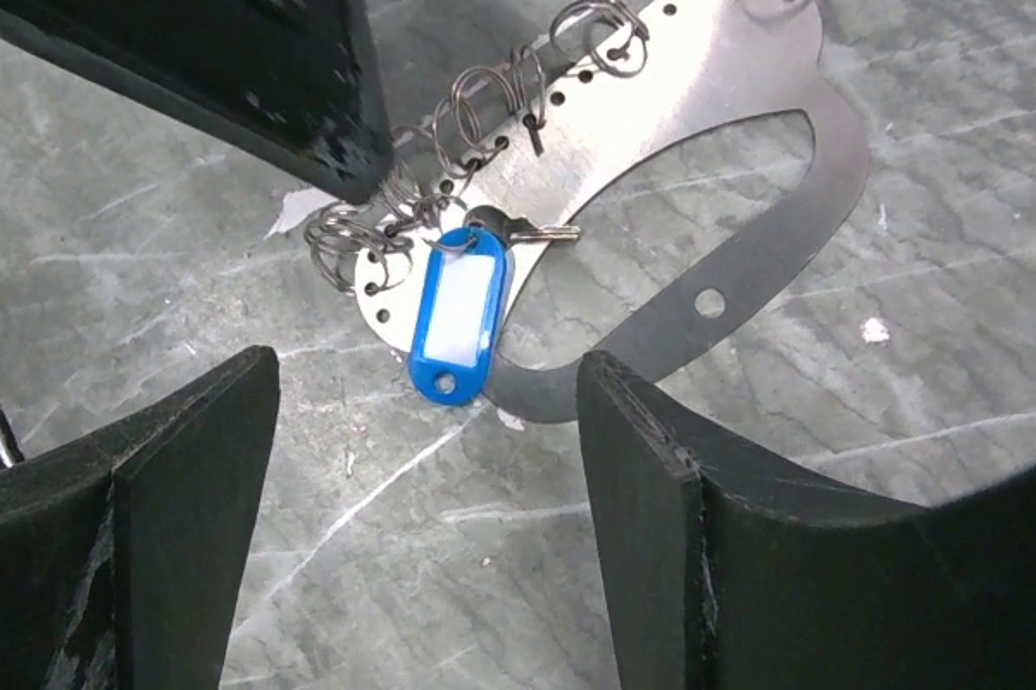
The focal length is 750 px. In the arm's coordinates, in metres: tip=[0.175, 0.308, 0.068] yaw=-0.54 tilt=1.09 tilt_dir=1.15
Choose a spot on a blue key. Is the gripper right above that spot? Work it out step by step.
Blue key: pixel (466, 288)
Going straight down, the gripper lands at: (478, 383)
Gap right in the image ≈ -0.003 m
Gap up in the image ≈ 0.025 m
Image right, in the arm's axes = (cos(yaw), sin(yaw)) = (cos(-0.54), sin(-0.54)) = (0.858, -0.514)
Image up, in the arm's axes = (-sin(yaw), cos(yaw)) = (0.514, 0.858)
Move = gap right × image right + gap up × image up = -0.003 × (0.858, -0.514) + 0.025 × (0.514, 0.858) = (0.010, 0.023) m
Target = tip + move = (0.175, 0.308) + (0.010, 0.023) = (0.185, 0.331) m
Length of the move = √(0.010² + 0.023²) = 0.025 m
Lined up (within 0.02 m)? 0.025 ≥ 0.02, so no
